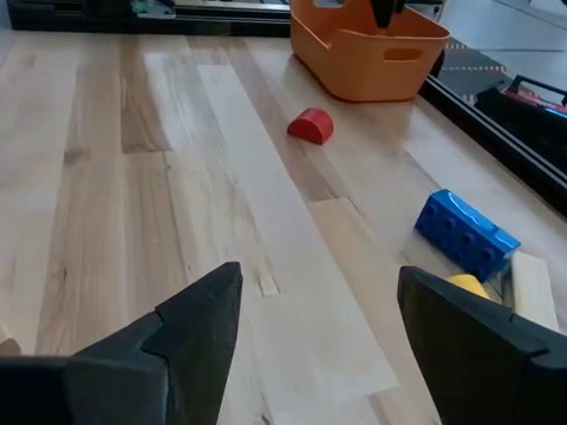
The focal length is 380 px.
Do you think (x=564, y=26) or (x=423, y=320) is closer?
(x=423, y=320)

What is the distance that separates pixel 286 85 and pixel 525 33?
14.651ft

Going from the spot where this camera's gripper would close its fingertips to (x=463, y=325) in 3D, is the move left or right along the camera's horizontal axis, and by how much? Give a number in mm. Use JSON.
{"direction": "right", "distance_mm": 23}

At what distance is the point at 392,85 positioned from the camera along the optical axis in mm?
436

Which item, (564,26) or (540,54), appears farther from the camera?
(564,26)

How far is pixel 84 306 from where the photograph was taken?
211mm

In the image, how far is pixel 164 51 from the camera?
49.0cm

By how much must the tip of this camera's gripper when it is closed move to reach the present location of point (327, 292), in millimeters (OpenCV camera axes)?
(16, 30, 130)

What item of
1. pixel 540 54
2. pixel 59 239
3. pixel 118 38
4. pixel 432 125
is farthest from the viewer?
pixel 540 54

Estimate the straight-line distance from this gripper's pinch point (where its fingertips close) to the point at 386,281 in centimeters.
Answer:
15.5

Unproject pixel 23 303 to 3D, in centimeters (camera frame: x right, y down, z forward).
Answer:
(-14.1, 4.9, 20.7)

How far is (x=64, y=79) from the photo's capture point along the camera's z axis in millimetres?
401

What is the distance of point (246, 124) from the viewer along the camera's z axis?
0.379 metres

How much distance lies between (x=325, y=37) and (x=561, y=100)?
1.791 metres

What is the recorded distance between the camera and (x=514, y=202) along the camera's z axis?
0.338m

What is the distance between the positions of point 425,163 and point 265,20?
0.357 metres

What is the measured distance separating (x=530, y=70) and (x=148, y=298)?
12.144 ft

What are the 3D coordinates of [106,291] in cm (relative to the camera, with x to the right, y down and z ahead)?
(-10.1, 4.5, 21.9)

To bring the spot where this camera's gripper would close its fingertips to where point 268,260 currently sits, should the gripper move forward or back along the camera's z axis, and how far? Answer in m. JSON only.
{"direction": "forward", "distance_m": 0.143}

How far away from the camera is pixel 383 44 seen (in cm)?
39.0

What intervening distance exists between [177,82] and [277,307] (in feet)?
1.008

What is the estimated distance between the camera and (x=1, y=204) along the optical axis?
0.258 m

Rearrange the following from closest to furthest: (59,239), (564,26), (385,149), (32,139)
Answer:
(59,239) < (32,139) < (385,149) < (564,26)

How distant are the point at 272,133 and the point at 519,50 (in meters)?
3.964

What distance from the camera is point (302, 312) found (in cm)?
22.5

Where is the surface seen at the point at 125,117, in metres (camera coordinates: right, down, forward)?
(-0.147, -0.089, 0.360)

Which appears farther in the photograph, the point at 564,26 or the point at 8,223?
the point at 564,26
